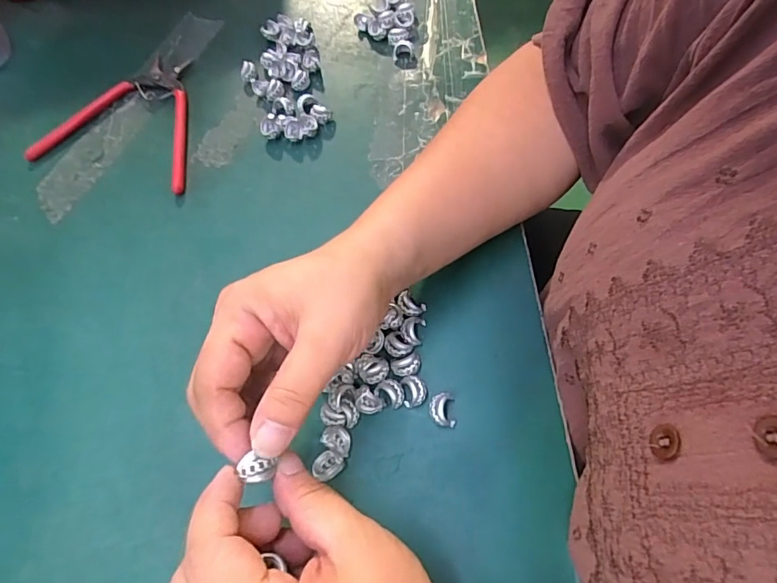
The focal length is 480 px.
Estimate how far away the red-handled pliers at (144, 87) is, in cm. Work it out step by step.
Opposite edges: (24, 153), (187, 153)
Real span across the view ≈ 13.7 cm
Span in the image = 187 - 24 = 163 px
Distance from the camera = focal length × real span / span in the image = 480 × 13.7 / 163 = 40.3 cm
